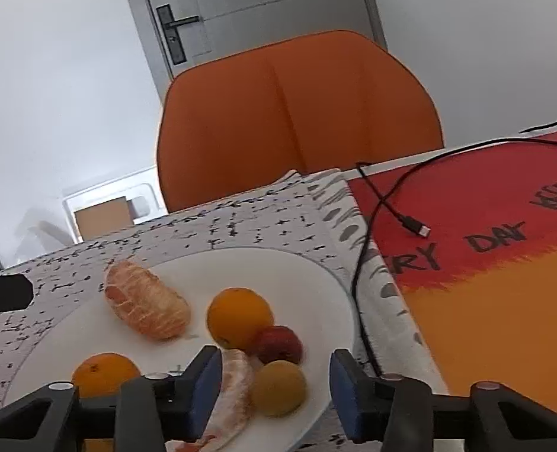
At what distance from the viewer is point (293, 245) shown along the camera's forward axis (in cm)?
36.3

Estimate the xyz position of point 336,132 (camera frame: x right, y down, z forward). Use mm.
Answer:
(101, -163, 755)

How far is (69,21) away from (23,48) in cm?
22.5

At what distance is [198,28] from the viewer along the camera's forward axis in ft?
4.938

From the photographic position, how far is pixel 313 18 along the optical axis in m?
1.531

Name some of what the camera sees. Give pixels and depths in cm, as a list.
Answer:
- red-orange mat (527, 216): 31.9 cm

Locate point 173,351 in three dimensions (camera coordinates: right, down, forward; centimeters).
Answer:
(-6.6, 7.9, 26.5)

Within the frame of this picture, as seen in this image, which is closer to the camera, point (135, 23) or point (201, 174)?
point (201, 174)

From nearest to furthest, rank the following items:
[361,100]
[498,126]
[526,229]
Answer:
[526,229]
[361,100]
[498,126]

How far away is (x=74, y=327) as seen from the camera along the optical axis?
273 millimetres

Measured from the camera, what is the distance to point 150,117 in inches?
63.86

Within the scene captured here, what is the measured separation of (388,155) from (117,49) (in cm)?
123.7

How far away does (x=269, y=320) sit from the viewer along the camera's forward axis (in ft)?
0.787

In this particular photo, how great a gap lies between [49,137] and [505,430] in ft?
6.097

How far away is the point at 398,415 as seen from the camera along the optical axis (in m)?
0.076

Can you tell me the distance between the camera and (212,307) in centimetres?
24.5

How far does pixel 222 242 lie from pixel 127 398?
1.041ft

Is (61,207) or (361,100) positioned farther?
(61,207)
